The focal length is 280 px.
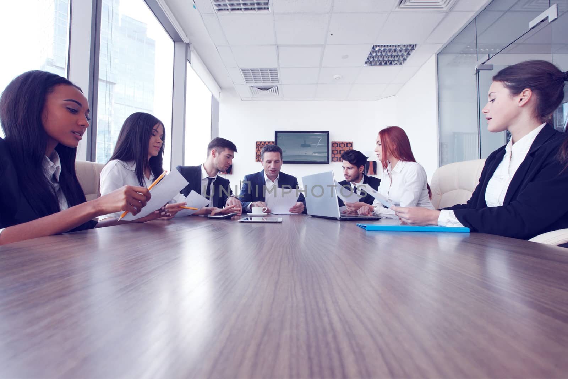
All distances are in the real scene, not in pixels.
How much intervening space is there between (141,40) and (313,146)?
346 cm

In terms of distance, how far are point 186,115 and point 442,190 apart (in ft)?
10.4

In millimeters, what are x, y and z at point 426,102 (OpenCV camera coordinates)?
(2102, -1285, 4094)

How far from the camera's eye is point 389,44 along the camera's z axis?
11.8 feet

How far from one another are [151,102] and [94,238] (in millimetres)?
2659

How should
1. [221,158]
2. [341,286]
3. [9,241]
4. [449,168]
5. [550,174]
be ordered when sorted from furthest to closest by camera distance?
[221,158] → [449,168] → [550,174] → [9,241] → [341,286]

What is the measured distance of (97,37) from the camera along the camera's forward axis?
208 centimetres

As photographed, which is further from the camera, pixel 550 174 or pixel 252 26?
pixel 252 26

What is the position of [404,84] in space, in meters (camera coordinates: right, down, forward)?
(2.09, -1.82, 4.82)

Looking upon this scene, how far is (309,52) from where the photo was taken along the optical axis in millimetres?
3768

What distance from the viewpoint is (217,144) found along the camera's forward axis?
2.76 meters

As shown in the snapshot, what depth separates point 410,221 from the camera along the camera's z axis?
1085 mm

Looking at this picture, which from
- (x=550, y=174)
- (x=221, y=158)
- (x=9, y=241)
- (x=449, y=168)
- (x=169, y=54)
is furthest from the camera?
(x=169, y=54)

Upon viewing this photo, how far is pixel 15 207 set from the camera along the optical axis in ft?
2.89

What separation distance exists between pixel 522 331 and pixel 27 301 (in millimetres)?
421

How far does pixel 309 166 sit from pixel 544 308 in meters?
5.35

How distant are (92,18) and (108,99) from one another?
565mm

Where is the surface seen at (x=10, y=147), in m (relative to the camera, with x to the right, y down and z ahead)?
(-0.95, -0.15, 0.97)

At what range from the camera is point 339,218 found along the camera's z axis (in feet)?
4.73

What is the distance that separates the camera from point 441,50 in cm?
369

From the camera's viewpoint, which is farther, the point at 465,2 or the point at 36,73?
the point at 465,2

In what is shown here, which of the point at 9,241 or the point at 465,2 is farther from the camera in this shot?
the point at 465,2

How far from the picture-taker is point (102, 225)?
1203 millimetres
